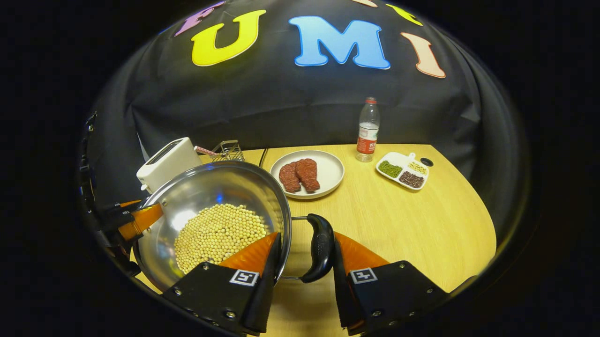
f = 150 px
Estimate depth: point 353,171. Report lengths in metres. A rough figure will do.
0.43 metres.
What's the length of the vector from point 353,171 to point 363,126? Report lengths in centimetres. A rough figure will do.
16 centimetres.
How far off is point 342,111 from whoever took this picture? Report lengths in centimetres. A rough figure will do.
49 centimetres.
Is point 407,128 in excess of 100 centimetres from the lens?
No.
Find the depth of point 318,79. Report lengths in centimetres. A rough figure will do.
42 centimetres.
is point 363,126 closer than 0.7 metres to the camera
Yes.
